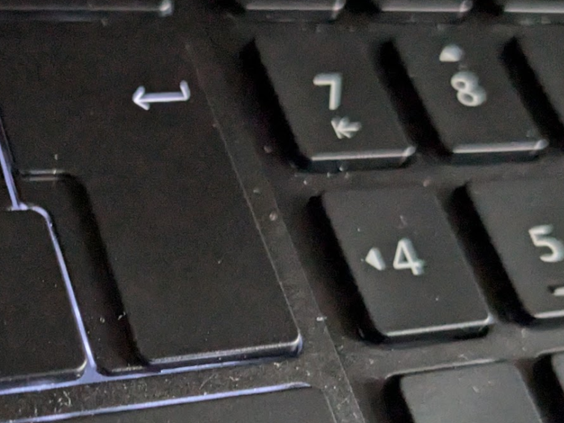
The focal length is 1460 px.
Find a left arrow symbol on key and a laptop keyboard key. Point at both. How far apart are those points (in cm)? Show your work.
Left arrow symbol on key: pixel (160, 97), depth ≈ 12.9 cm
Laptop keyboard key: pixel (146, 189), depth ≈ 12.3 cm
Gap in the image plane ≈ 0.9 cm
Depth gap = 12.9 − 12.3 = 0.6 cm
Straight-line distance = √(gap in the image plane² + depth gap²) = √(0.9² + 0.6²) = 1.1 cm
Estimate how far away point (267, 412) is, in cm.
11.9
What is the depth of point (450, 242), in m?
0.133
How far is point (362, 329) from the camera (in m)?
0.127
